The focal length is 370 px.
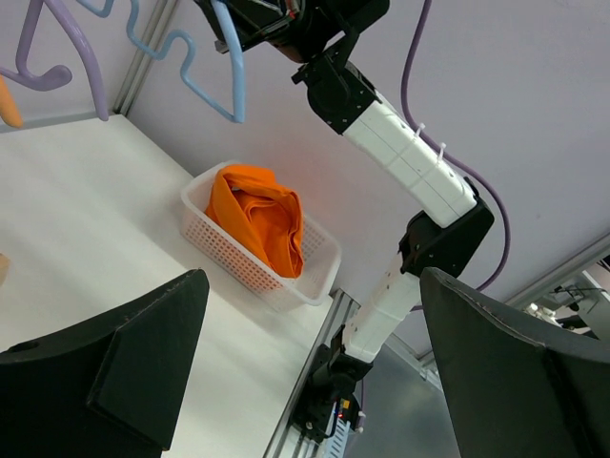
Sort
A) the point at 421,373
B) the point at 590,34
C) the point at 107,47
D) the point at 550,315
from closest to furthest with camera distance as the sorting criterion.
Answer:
the point at 590,34 → the point at 107,47 → the point at 421,373 → the point at 550,315

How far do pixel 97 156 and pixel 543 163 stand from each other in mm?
902

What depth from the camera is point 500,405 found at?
0.085 metres

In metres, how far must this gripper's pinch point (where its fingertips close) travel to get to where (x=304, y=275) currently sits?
0.762

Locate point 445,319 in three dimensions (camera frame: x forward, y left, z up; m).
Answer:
(0.121, -0.044, -0.029)

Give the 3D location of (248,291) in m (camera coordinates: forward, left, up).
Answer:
(0.774, 0.128, -0.128)

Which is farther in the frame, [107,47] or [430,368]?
[430,368]

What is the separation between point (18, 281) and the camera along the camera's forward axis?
1.690 feet

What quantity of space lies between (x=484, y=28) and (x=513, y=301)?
0.572m

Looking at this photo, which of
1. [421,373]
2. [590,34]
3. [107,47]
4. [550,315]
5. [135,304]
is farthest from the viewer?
[550,315]

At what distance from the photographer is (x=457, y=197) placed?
440 millimetres

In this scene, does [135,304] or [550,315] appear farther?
[550,315]

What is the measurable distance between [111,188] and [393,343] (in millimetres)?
746

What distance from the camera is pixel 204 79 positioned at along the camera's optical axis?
2.852 ft

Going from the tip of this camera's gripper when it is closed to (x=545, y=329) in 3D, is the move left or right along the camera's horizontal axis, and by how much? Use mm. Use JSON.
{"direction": "right", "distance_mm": 53}

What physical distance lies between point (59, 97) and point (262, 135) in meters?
0.427

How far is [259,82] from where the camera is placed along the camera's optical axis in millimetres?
832

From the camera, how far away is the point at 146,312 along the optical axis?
3.88 inches

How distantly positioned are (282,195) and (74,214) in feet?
1.200

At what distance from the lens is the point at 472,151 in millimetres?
751

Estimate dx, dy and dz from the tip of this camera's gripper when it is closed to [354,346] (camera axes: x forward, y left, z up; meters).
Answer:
(0.448, -0.070, -0.169)

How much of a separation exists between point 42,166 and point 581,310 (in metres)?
1.314

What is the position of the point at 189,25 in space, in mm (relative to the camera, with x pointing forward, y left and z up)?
(828, 271, 458)

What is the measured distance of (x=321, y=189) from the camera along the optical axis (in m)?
0.890

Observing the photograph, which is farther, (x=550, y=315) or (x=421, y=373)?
(x=550, y=315)

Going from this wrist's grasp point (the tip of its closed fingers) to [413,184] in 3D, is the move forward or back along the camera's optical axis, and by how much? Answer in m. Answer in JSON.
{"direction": "forward", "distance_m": 0.290}

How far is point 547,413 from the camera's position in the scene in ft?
0.223
